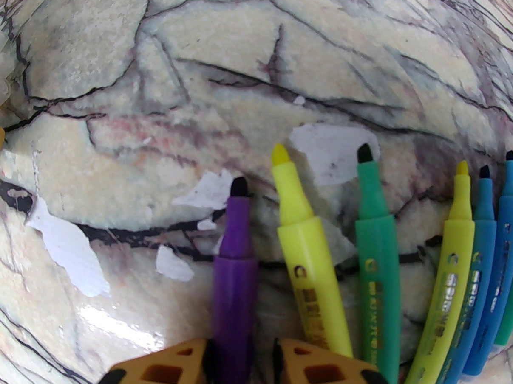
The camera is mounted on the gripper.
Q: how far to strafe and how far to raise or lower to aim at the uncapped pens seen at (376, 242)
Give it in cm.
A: 4.2 to the right and 2.8 up
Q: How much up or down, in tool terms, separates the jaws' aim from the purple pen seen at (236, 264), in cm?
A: 2.4 up
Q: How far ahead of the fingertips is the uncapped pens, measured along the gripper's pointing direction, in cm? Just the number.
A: 1.2
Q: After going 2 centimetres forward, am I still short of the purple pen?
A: Nope
